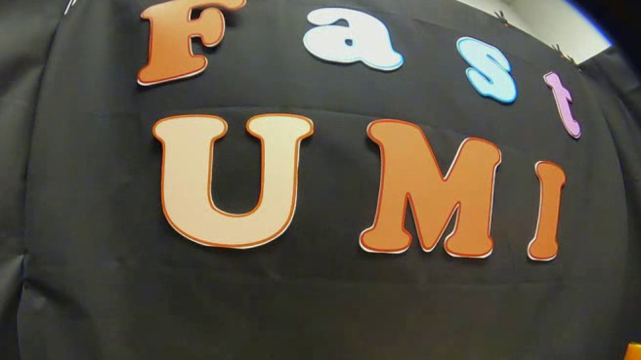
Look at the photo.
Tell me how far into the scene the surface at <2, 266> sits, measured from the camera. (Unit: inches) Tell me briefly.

The camera is separated from the surface at <2, 266> by 14.7 in.

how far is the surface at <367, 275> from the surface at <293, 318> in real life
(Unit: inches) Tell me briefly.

Between the surface at <293, 318> and the surface at <367, 275>, the distance is 7.6 in.

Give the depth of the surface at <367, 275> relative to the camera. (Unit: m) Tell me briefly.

The range from the camera to the surface at <367, 275> is 0.653 m.

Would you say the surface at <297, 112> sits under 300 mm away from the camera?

no

